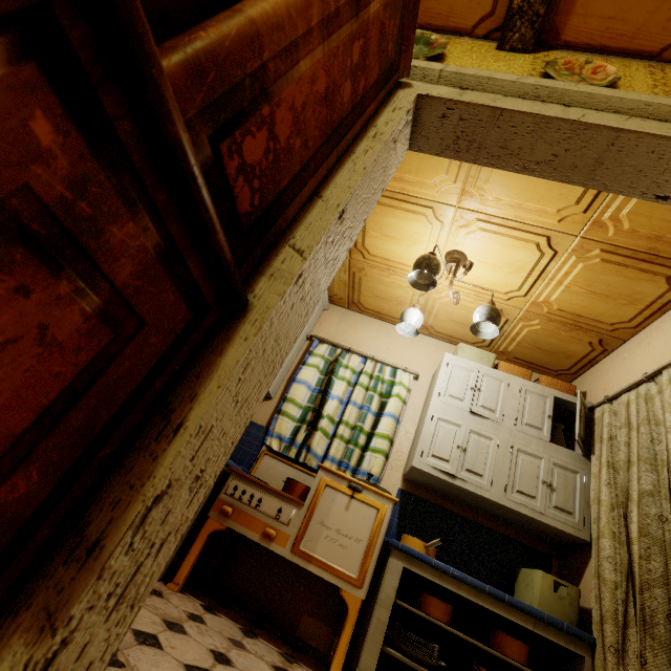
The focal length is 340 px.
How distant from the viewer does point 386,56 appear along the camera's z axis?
1128 millimetres

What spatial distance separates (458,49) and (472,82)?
1.71ft

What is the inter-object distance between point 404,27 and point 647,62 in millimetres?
1241

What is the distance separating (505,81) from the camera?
1284 millimetres

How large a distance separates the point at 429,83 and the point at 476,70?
0.18 m

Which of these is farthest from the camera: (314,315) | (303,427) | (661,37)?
(314,315)

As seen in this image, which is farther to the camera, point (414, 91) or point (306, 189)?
point (414, 91)

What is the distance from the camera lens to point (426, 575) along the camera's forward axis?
2131mm

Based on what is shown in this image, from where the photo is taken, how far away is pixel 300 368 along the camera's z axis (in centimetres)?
356

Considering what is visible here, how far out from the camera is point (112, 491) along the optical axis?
55 centimetres

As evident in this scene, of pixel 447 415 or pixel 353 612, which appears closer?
pixel 353 612

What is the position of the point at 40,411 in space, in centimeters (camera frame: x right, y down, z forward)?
(-36, 9, 41)

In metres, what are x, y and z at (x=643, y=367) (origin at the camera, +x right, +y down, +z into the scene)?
(2.30, 0.24, 2.51)

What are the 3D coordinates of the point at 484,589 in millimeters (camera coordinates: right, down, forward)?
(918, 1563, 2062)

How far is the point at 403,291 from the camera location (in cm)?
344

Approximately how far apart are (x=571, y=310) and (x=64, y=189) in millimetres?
3321

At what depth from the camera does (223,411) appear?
0.69m

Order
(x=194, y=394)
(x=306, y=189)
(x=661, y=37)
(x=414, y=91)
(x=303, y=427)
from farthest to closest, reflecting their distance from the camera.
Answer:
(x=303, y=427) > (x=661, y=37) > (x=414, y=91) > (x=306, y=189) > (x=194, y=394)

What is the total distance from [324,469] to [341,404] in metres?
0.97

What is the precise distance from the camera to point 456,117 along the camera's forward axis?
1332 mm

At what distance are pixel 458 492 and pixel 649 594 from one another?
3.80ft

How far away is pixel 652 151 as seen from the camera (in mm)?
1172

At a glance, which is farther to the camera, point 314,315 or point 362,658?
point 314,315
